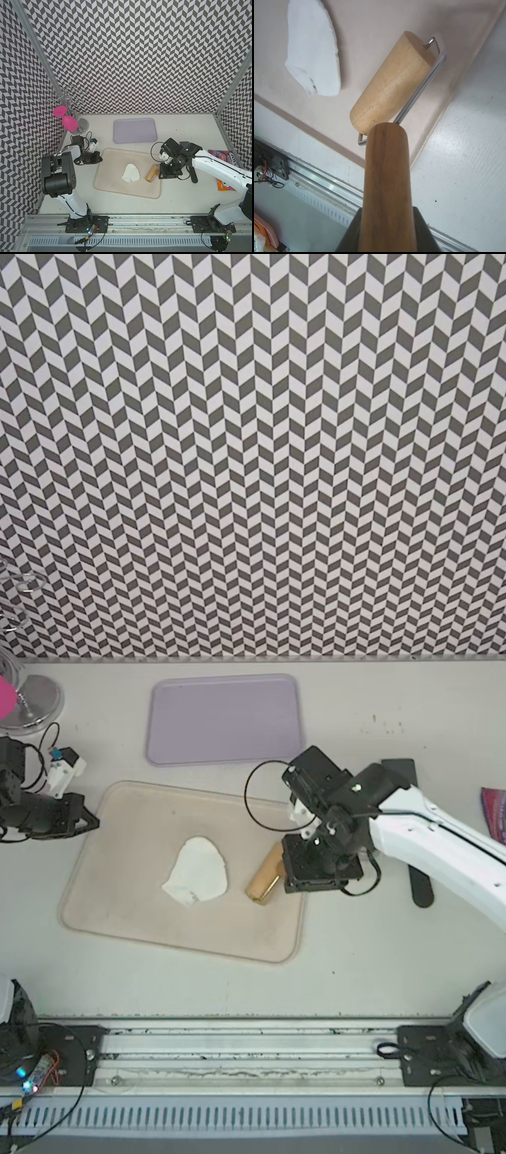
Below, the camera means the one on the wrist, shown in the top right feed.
Q1. As seen in the photo, which lies farther from the camera: the point at (291,210) or the wooden roller seen at (392,83)?
A1. When the point at (291,210) and the wooden roller seen at (392,83) are compared by camera distance, the farther is the point at (291,210).

Q2. Is the point at (474,116) nearer than 29 cm to the camera or not? Reply YES or NO.
A2. YES

Q3. Which has the larger distance to the camera, the point at (484,114) or the point at (266,160)?
A3. Of the point at (484,114) and the point at (266,160), the one with the larger depth is the point at (266,160).

Q4. Does the point at (453,110) or the point at (296,81) sit farther from the camera?
A4. Comparing the point at (453,110) with the point at (296,81), the object at greater depth is the point at (296,81).

Q5. Checking: how far is the point at (296,81) from the wooden roller seen at (392,83) in cm?
A5. The straight-line distance between the point at (296,81) and the wooden roller seen at (392,83) is 18.5 cm.

Q6. The point at (373,171) from the point at (266,160), distance in cm?
A6. The direct distance between the point at (373,171) and the point at (266,160) works out to 40.2 cm.

Q7. i need the depth for the point at (373,171)
Report lengths in cm.
A7. The depth of the point at (373,171) is 7.7 cm.

